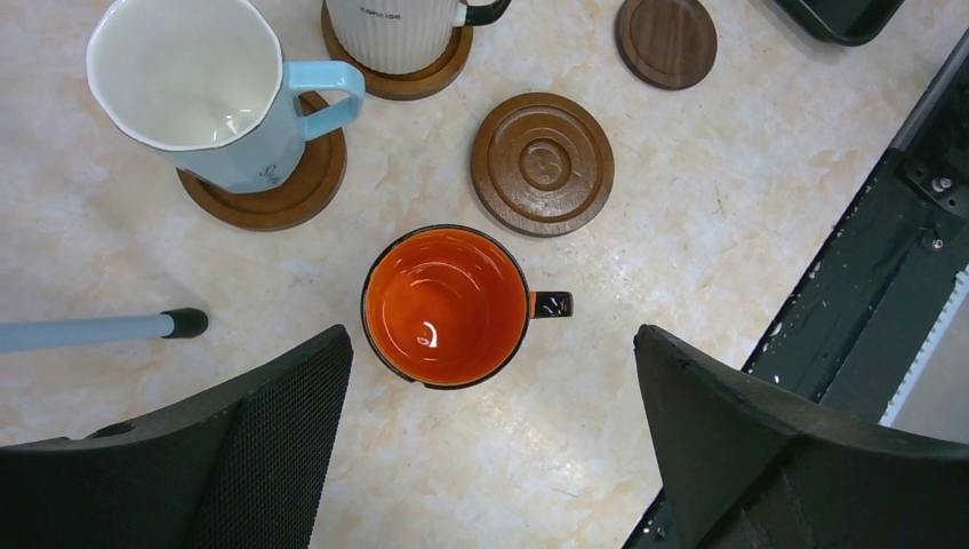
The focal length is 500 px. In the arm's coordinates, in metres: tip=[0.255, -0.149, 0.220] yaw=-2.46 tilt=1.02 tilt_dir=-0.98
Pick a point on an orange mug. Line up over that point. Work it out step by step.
Orange mug: at (449, 303)
Going straight down, the gripper lands at: (453, 344)
Gap right in the picture ≈ -0.004 m
Gap up in the picture ≈ 0.027 m
Picture right, in the arm's axes = (cos(yaw), sin(yaw)) = (cos(-2.46), sin(-2.46)) = (-0.777, -0.630)
Picture up, in the arm's axes = (-sin(yaw), cos(yaw)) = (0.630, -0.777)
Move = gap right · picture right + gap up · picture up = -0.004 · (-0.777, -0.630) + 0.027 · (0.630, -0.777) = (0.020, -0.018) m
New position = tip + move = (0.255, -0.149) + (0.020, -0.018) = (0.275, -0.167) m
Distance to move = √(0.020² + (-0.018)²) = 0.027 m
Already lined up (within 0.02 m)? 0.027 ≥ 0.02, so no
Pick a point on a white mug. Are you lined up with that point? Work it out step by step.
White mug: at (197, 86)
Going straight down, the gripper lands at: (453, 344)
Gap right in the picture ≈ -0.156 m
Gap up in the picture ≈ 0.149 m
Picture right, in the arm's axes = (cos(yaw), sin(yaw)) = (cos(-2.46), sin(-2.46)) = (-0.777, -0.630)
Picture up, in the arm's axes = (-sin(yaw), cos(yaw)) = (0.630, -0.777)
Move = gap right · picture right + gap up · picture up = -0.156 · (-0.777, -0.630) + 0.149 · (0.630, -0.777) = (0.215, -0.017) m
New position = tip + move = (0.255, -0.149) + (0.215, -0.017) = (0.470, -0.166) m
Distance to move = √(0.215² + (-0.017)²) = 0.216 m
Lined up (within 0.02 m)? 0.216 ≥ 0.02, so no
